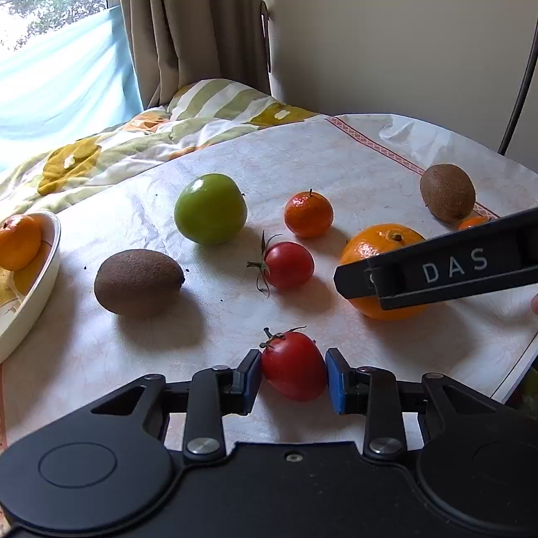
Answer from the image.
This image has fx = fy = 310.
relative to the small red tomato at (x=293, y=366), is the bowl at (x=30, y=298) left or right in the picture?
=> left
Does moving the small red tomato at (x=293, y=366) to where the green apple at (x=210, y=207) is mean moving it farther from the camera or closer to the camera?
=> farther
With respect to the picture, does the bowl at (x=30, y=298) head down or up to reach the green apple at (x=210, y=207)?
=> up
Direction check: does moving the small red tomato at (x=293, y=366) to the green apple at (x=210, y=207) mean going left or right in the image?
=> left
So the gripper opens to 3 centimeters. Is the green apple at (x=210, y=207) narrow enough for it? Return a boolean.
=> false
Toward the small red tomato at (x=293, y=366), does the green apple at (x=210, y=207) need to move up or down in the image?
=> down
